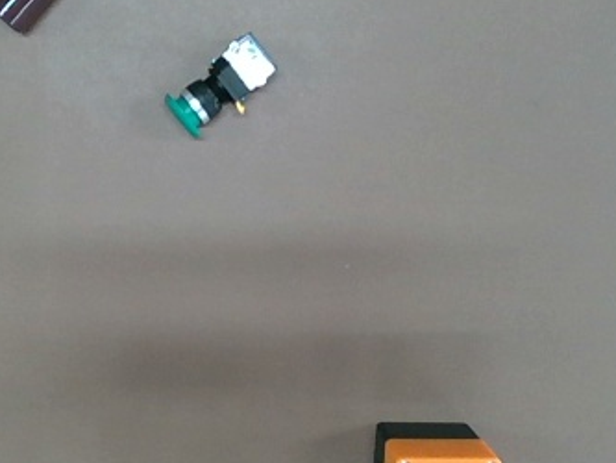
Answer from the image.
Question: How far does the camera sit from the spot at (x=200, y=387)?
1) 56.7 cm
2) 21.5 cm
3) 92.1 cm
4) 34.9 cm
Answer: 1

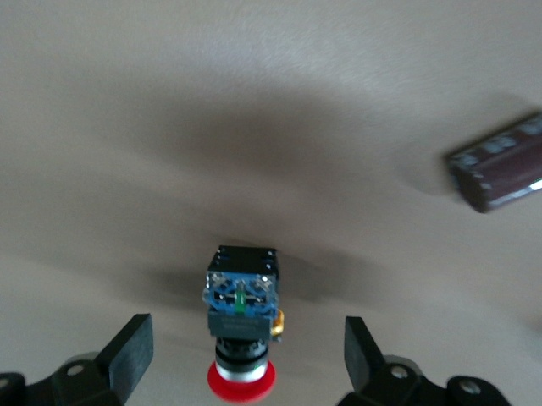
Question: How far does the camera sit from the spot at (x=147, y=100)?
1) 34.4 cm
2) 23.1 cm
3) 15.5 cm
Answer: 3

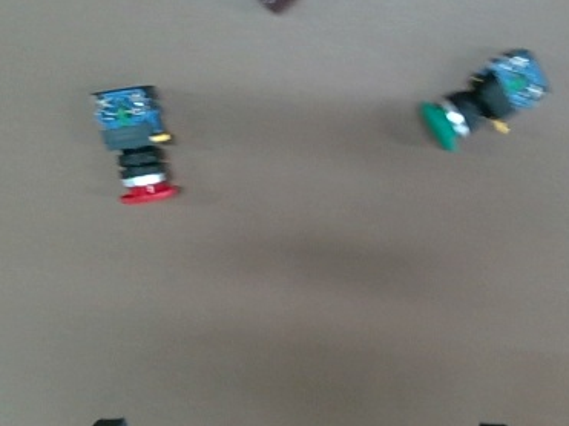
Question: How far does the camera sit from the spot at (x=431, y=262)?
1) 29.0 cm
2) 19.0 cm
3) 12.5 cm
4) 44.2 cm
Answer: 4

